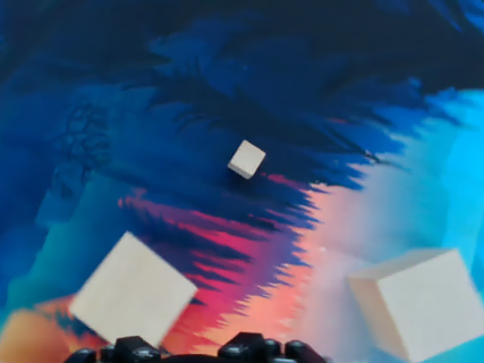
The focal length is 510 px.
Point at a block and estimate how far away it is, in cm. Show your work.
Pixel: (416, 293)
Edges: (368, 326), (472, 281)
Apparent size = sqrt((472 - 368)**2 + (326 - 281)**2) = 113 px
Physical size ~ 7.8 cm
Depth = focal length * physical size / apparent size = 510 * 7.8 / 113 = 35.2 cm
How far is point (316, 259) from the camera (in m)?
0.393
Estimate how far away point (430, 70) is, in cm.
40.9
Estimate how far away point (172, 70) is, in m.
0.400
